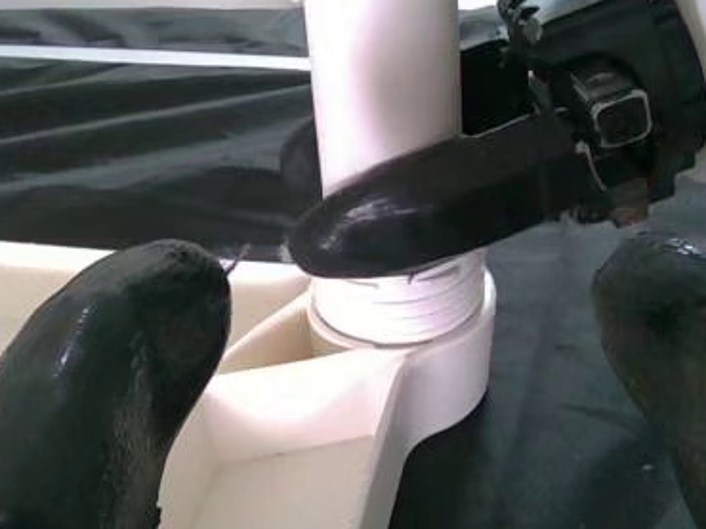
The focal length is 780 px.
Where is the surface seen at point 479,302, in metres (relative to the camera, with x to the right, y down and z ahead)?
(0.038, 0.011, 0.234)

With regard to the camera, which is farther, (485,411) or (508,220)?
(485,411)

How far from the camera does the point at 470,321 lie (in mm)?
232

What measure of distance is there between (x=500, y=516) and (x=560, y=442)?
0.03m

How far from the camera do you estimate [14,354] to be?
0.229 feet

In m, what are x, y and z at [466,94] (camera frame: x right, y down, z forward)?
(0.030, -0.046, 0.205)

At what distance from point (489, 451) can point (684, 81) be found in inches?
5.01

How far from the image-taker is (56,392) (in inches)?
2.56

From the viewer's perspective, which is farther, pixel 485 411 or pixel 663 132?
pixel 485 411

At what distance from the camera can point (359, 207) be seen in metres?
0.18

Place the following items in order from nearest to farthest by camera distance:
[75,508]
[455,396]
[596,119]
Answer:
[75,508] → [596,119] → [455,396]

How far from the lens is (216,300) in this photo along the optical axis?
0.10 m

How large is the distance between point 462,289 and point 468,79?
5.9cm

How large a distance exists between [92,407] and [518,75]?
6.32 inches

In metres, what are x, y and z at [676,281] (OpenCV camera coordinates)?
(0.034, 0.002, 0.081)

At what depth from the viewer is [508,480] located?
235mm

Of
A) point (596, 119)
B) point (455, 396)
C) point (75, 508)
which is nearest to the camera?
point (75, 508)

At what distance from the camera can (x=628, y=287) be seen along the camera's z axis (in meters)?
0.09

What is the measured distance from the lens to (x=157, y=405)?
0.267 feet

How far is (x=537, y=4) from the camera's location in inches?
7.22

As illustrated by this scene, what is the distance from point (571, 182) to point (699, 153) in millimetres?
34

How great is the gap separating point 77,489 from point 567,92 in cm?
14.8

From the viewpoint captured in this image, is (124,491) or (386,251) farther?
(386,251)
